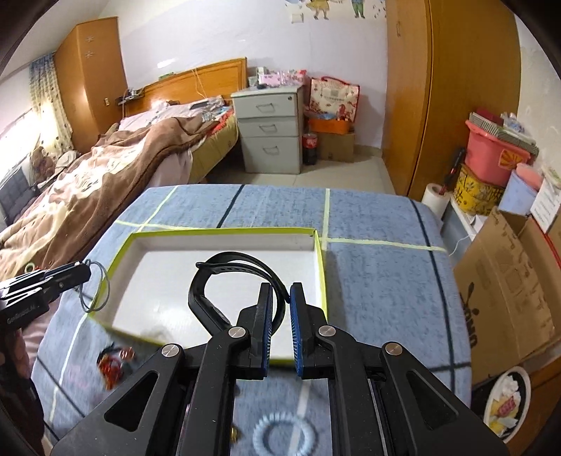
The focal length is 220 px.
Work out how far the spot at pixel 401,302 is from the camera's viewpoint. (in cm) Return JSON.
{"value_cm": 20.5}
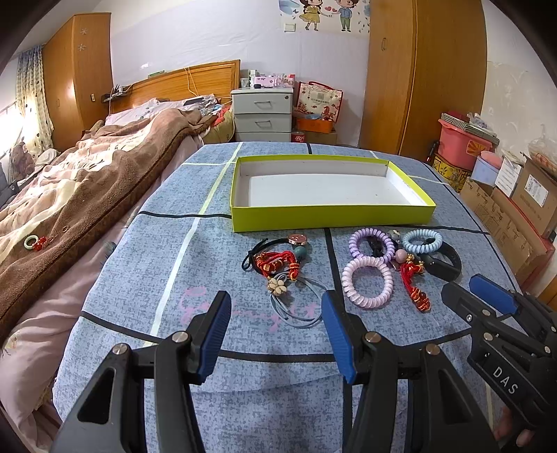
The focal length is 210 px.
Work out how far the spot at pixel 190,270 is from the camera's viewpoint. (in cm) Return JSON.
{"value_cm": 19.8}
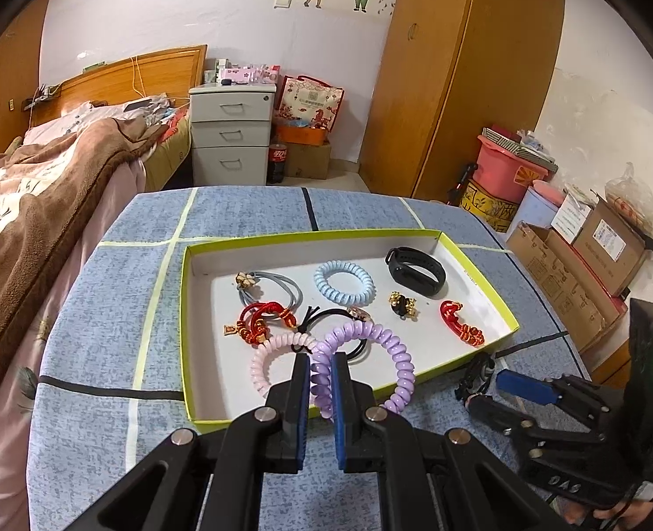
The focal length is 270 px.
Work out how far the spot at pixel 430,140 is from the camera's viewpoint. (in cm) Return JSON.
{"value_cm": 96.6}
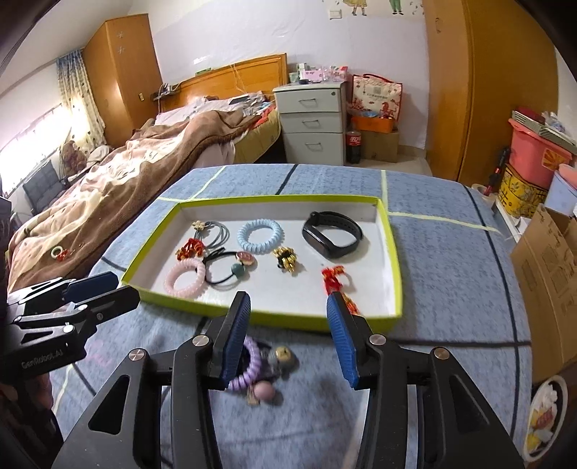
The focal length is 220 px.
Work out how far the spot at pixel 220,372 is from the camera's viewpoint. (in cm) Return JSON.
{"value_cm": 6.4}
